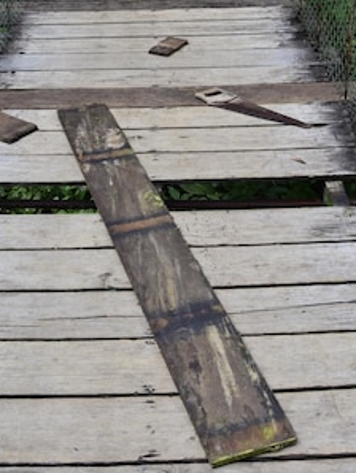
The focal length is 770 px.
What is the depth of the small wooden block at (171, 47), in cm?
473.0
